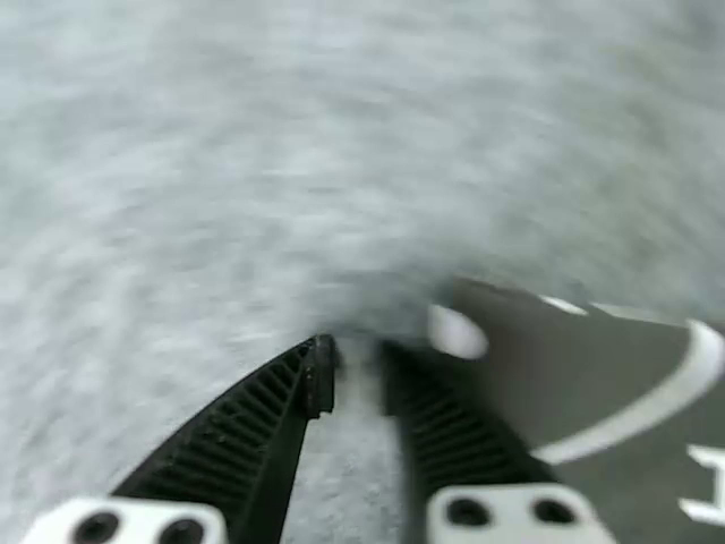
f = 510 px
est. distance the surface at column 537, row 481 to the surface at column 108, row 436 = 113 mm
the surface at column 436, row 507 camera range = 74 mm
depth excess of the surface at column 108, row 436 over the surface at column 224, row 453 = 52 mm
